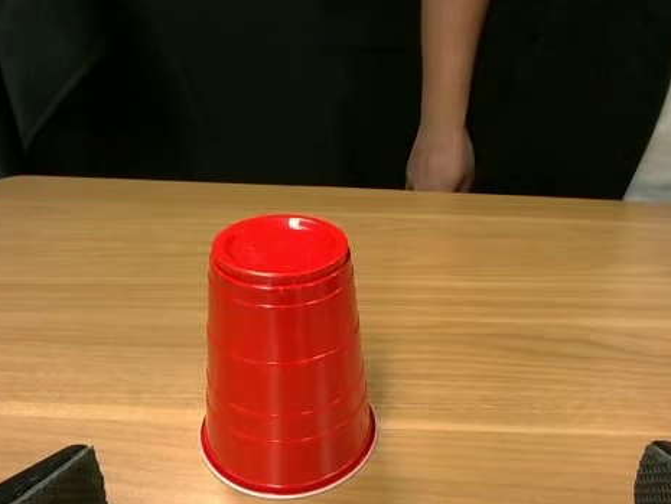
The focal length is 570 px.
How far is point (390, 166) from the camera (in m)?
0.736
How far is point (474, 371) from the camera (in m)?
0.355
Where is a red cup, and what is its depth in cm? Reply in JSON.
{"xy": [290, 420], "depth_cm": 25.3}
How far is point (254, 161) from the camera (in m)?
0.737
